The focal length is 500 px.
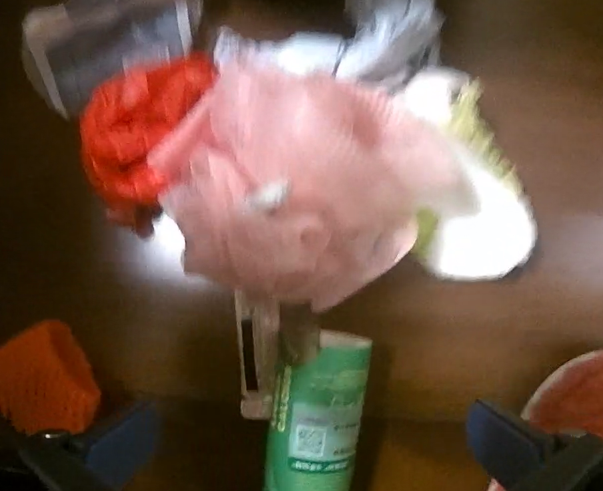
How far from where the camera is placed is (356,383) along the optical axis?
0.769ft

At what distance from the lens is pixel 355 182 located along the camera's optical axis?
8.16 inches

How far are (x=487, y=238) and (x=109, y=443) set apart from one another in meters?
0.221

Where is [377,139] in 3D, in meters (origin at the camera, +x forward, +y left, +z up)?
(0.210, -0.032, 0.046)

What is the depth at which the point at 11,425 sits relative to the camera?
1.026 feet

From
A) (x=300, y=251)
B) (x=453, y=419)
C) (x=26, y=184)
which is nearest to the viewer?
(x=300, y=251)

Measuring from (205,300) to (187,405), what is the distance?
68 millimetres

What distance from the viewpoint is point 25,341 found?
28.7 centimetres

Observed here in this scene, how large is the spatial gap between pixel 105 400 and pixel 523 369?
26.9 cm

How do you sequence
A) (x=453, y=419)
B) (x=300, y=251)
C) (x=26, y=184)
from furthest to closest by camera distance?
1. (x=26, y=184)
2. (x=453, y=419)
3. (x=300, y=251)

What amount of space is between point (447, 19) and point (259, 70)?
0.139 meters

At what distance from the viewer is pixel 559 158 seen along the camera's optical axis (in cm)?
27.2

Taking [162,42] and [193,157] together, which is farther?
[162,42]

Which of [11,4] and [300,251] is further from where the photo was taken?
[11,4]

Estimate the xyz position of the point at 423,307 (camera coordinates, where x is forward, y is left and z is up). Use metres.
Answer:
(0.276, -0.069, -0.035)

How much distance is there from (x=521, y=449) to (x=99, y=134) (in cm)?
24.7

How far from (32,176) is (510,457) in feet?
1.110

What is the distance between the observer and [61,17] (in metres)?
0.259

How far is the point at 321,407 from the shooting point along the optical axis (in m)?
0.230

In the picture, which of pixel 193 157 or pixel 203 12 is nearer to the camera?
pixel 193 157

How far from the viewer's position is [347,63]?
10.12 inches

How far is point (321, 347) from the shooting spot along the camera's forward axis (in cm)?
23.6

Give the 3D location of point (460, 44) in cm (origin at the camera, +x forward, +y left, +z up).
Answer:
(28.2, -9.7, 12.7)
